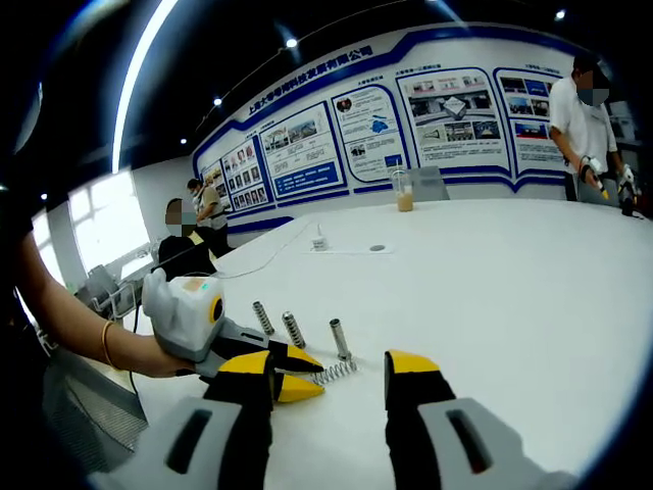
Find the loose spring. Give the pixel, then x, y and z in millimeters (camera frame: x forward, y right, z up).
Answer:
(334,371), at (220, 4, -136)

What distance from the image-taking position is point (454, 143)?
1587 mm

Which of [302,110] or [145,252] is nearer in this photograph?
[302,110]

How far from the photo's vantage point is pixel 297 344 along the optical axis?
0.875 ft

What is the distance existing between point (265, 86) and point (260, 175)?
138.2 cm

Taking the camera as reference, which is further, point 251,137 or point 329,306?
point 251,137

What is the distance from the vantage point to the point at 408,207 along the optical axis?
2.723 ft

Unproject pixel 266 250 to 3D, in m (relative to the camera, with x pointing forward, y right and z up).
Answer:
(0.777, -0.237, 0.007)

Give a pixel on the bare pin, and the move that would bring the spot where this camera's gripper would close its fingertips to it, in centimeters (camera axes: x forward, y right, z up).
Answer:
[339,340], offset (10.0, 0.6, -3.6)

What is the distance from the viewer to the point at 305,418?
16.6 centimetres

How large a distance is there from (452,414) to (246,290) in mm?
503

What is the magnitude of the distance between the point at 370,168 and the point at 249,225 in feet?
7.931

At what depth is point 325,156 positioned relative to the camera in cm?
234.9

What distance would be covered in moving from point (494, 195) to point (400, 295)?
2044 mm

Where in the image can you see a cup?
(405, 200)

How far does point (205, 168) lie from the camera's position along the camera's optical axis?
367.5 centimetres

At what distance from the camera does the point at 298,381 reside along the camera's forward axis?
7.37 inches

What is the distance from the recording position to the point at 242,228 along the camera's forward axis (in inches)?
148.40

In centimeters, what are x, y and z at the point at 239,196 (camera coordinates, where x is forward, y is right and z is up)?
(343.5, -159.6, 98.2)

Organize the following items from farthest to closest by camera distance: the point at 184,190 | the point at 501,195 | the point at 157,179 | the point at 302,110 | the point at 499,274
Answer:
the point at 184,190 > the point at 157,179 > the point at 302,110 > the point at 501,195 > the point at 499,274
